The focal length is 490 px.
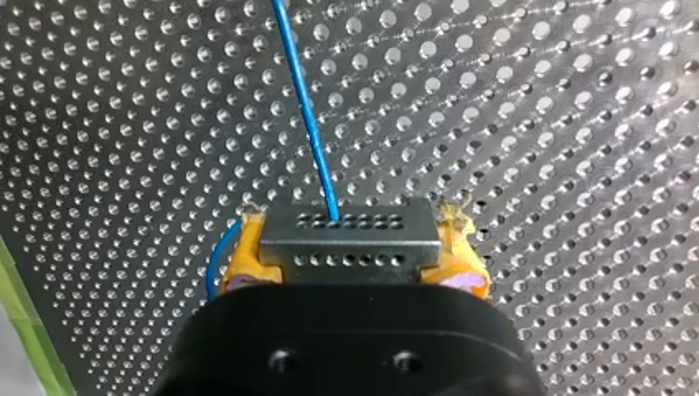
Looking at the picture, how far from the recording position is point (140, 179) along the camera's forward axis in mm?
388

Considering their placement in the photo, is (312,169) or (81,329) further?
(81,329)

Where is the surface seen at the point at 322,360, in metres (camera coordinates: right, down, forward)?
(-0.005, 0.023, 0.077)

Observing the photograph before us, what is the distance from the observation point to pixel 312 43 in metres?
0.300

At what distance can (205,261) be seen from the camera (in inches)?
15.92

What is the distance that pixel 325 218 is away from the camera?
0.433 feet

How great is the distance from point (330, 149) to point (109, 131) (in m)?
0.174

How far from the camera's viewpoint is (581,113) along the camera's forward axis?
0.909ft

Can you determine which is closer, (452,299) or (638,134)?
(452,299)

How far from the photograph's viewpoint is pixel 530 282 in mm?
328

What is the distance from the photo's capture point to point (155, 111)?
1.189 feet

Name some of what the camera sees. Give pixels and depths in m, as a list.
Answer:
- connector (347, 223): 0.129 m
- table (534, 124): 0.286 m

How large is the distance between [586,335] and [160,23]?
1.151ft

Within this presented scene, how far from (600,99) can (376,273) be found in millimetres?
209

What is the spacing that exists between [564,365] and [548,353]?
0.049 ft

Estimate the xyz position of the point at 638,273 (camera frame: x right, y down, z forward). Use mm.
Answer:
(177, 38, 308)

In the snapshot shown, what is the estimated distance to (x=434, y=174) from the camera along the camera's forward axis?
1.038ft

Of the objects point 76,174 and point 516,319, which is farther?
point 76,174
